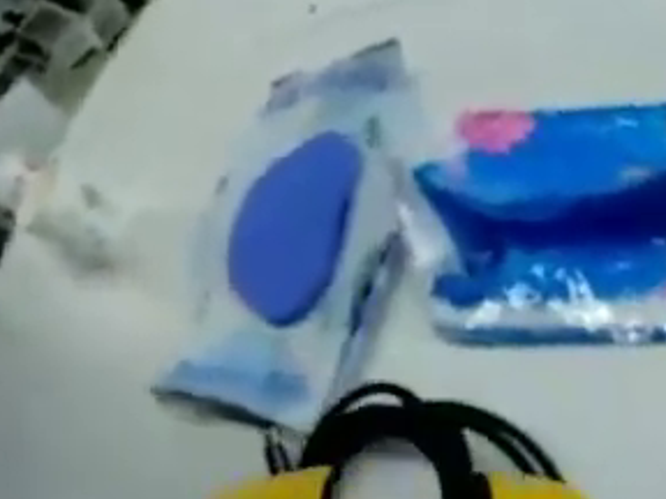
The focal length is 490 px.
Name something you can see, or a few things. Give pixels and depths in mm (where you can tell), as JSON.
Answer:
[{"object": "blue tissue pack", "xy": [597, 216], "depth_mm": 158}, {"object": "blue wipes pack", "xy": [297, 239], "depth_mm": 246}, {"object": "coiled black cable", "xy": [424, 416]}]

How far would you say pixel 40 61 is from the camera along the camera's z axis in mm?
3975

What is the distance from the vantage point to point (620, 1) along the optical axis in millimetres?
217

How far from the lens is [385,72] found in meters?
0.27

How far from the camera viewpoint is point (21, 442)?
35.5cm

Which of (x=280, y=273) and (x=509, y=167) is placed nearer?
(x=509, y=167)

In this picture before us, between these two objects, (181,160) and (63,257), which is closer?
(181,160)

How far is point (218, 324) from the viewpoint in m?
0.25

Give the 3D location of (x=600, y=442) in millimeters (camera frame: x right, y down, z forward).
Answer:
(89, 66, 139)

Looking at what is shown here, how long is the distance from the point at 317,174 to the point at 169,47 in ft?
1.38

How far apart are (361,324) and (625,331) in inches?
4.29

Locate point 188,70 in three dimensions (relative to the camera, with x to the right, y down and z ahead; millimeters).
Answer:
(-156, -187, 477)

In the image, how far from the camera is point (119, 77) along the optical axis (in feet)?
2.09

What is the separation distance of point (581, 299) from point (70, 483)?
345mm

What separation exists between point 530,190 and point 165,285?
24.0cm

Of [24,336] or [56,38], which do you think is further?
[56,38]

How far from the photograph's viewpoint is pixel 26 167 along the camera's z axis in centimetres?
38.5

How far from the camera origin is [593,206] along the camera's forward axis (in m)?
0.16
